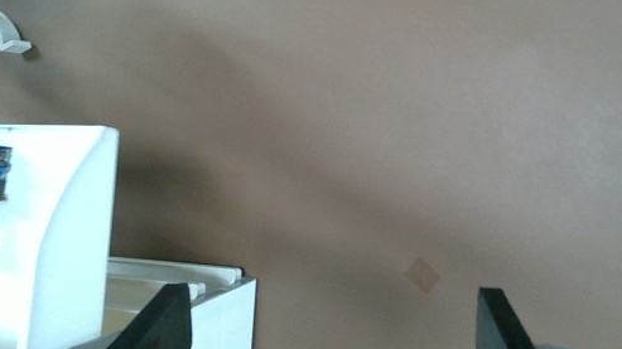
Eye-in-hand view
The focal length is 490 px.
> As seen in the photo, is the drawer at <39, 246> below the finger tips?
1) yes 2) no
2) no
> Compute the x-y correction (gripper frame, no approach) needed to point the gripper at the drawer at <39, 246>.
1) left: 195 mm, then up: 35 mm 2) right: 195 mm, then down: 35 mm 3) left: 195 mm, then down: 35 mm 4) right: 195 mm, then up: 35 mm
3) left: 195 mm, then down: 35 mm
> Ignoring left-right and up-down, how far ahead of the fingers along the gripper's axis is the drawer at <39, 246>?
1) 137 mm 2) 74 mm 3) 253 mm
1) 137 mm
